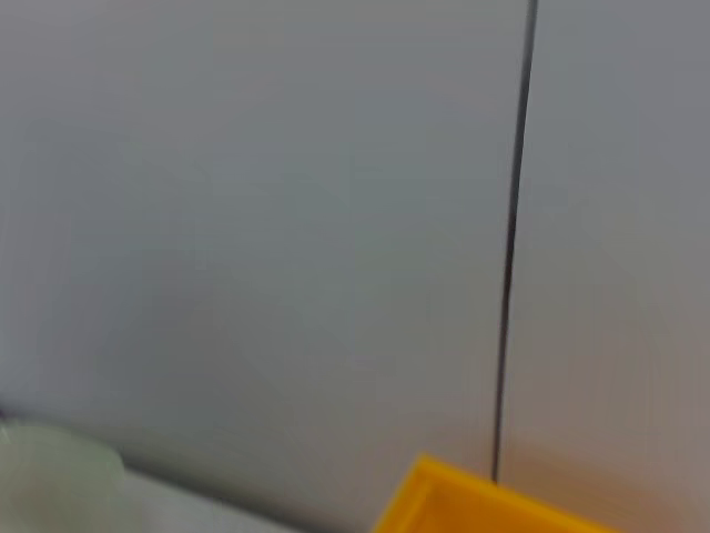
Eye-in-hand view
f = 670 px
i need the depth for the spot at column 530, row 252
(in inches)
11.0 inches.
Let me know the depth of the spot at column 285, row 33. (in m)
0.283 metres.
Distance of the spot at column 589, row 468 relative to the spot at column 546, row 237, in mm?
125 millimetres.
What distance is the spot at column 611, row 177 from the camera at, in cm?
25.1 centimetres.
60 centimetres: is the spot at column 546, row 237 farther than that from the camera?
Nope.
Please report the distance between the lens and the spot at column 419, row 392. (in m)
0.350 metres.
